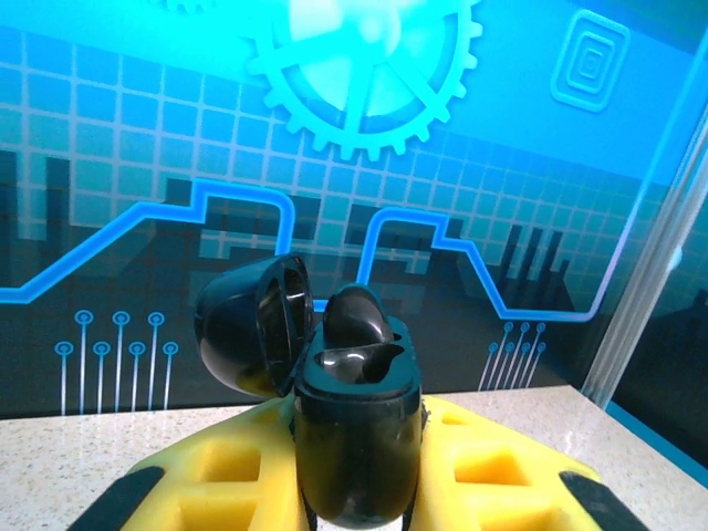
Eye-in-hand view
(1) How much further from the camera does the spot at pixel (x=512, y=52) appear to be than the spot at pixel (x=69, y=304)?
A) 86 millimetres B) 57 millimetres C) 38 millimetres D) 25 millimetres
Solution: A)
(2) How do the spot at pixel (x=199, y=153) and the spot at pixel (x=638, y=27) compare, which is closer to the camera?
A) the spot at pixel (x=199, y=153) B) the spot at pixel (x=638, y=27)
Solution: A)
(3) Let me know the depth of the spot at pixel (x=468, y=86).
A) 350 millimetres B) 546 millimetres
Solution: B)
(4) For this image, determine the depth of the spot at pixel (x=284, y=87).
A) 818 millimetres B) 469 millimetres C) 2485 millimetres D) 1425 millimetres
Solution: B)
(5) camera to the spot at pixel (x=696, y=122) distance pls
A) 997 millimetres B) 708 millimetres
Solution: B)
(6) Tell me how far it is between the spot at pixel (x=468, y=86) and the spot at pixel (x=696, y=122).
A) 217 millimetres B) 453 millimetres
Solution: B)
